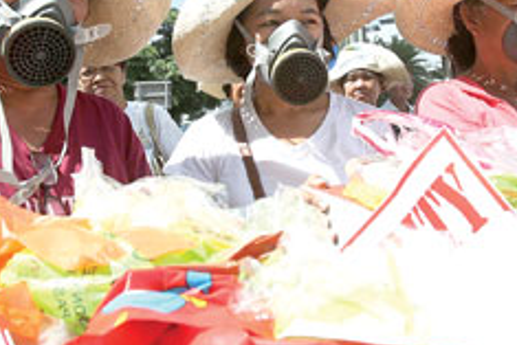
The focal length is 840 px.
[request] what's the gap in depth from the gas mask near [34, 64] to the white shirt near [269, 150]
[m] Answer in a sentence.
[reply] The difference in camera distance, the white shirt near [269, 150] minus the gas mask near [34, 64], is 0.377 metres.
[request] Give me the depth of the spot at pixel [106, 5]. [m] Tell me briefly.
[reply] The spot at pixel [106, 5] sits 1.289 metres from the camera.
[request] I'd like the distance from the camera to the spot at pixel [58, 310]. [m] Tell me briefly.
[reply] The spot at pixel [58, 310] sits 0.609 metres from the camera.
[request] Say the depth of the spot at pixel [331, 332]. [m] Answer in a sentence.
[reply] From the viewpoint of this photo, the spot at pixel [331, 332] is 0.535 metres away.
